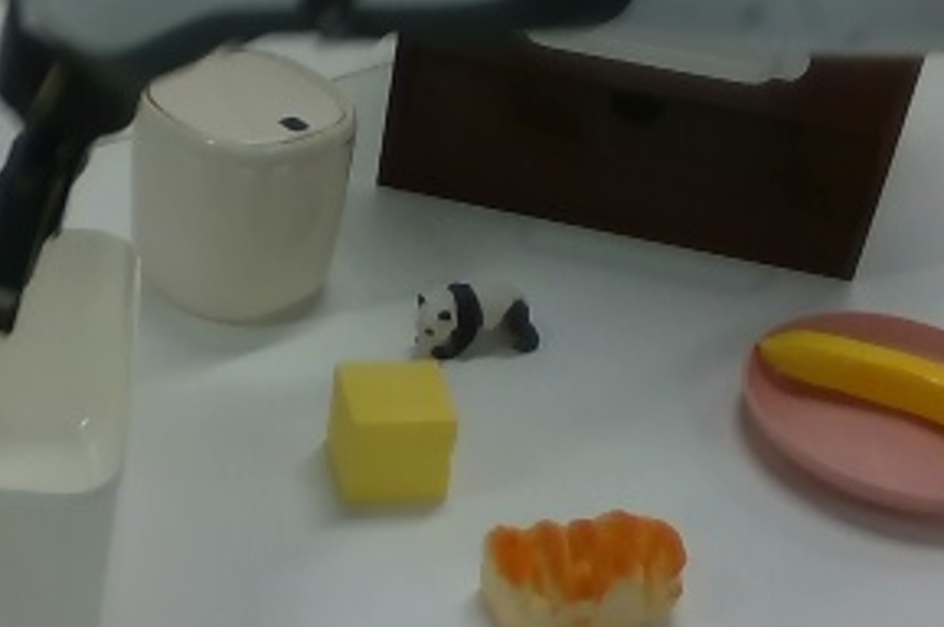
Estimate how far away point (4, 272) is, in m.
0.957
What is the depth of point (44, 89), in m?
0.936
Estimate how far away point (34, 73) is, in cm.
93.3
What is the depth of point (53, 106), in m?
0.939
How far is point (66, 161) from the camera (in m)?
0.980
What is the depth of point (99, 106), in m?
0.942
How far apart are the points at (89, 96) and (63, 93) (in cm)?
1.2
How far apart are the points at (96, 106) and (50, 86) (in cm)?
2.4
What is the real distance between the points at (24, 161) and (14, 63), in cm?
4.9
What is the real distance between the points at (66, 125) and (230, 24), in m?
0.217
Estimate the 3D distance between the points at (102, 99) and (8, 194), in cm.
6.3
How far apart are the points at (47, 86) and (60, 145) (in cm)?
3.3
